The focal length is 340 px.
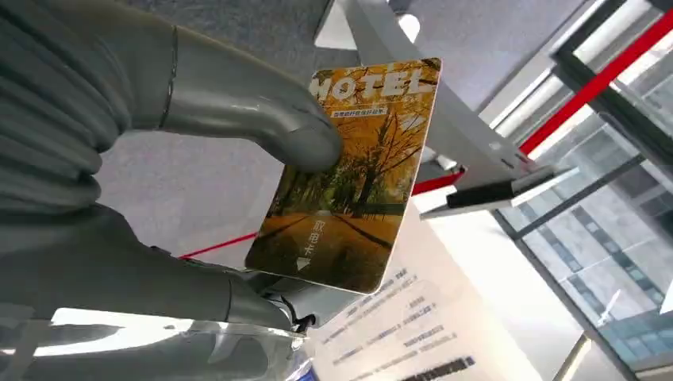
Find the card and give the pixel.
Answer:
[353, 170]

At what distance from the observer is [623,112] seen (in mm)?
2732

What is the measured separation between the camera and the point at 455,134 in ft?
3.714

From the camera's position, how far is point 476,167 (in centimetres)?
109.5

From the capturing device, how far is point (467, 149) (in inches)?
43.53

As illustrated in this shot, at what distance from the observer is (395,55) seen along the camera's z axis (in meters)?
1.245

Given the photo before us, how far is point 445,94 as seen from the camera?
127.2cm
